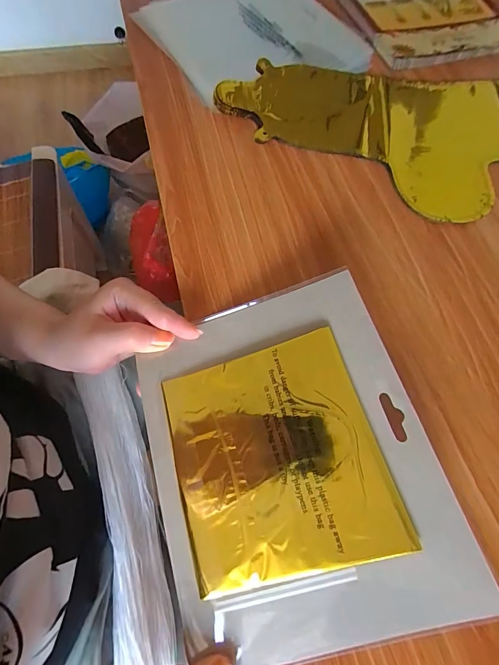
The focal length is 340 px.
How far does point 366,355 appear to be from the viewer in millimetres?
219

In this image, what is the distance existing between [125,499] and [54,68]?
1.799 m

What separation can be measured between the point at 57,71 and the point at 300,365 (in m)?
1.845

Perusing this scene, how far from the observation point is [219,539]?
0.206 metres

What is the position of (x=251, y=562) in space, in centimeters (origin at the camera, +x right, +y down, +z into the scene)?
(0.1, 12.6, 20.1)

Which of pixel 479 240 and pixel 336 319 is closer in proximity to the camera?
pixel 336 319

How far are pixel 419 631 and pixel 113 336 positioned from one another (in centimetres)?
23.7

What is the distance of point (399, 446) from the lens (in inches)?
8.09

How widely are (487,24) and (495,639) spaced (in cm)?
60.0

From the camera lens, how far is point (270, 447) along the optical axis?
21.2 centimetres

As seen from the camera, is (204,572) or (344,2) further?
(344,2)

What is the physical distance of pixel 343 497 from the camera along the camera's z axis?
200 mm

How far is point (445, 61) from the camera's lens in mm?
381

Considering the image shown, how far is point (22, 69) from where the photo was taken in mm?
1311

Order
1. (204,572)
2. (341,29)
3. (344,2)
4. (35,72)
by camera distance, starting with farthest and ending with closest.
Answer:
(35,72) > (344,2) > (341,29) > (204,572)

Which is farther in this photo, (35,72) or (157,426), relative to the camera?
(35,72)

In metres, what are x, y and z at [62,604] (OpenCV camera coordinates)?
(-0.167, 0.240, 0.315)

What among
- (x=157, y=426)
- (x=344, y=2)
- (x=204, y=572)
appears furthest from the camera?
(x=344, y=2)

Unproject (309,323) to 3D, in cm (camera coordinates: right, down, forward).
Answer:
(4.0, -0.8, 23.3)

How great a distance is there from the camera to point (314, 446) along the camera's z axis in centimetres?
20.8

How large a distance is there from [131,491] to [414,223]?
1.330 feet

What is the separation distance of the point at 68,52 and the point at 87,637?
5.971ft

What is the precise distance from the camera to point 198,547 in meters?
0.207
